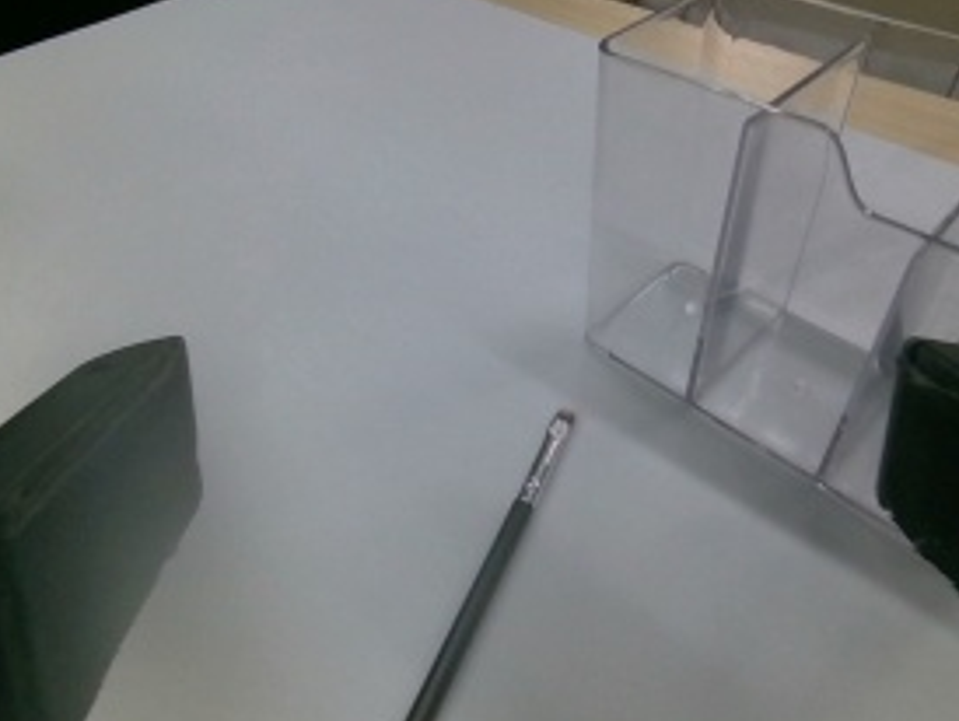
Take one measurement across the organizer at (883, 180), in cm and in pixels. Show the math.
Physical size ≈ 11.7 cm
Edge pixels: (824, 486), (936, 34)
Apparent size = √((936 - 824)² + (486 - 34)²) = 466 px
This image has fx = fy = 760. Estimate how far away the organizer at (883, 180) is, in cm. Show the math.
Distance from the camera = focal length · physical size / apparent size = 760 · 11.7 / 466 = 19.1 cm
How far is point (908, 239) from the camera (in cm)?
15.0
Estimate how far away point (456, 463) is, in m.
0.218
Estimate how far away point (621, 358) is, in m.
0.240
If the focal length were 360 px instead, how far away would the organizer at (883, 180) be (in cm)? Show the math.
Distance from the camera = focal length · physical size / apparent size = 360 · 11.7 / 466 = 9.0 cm
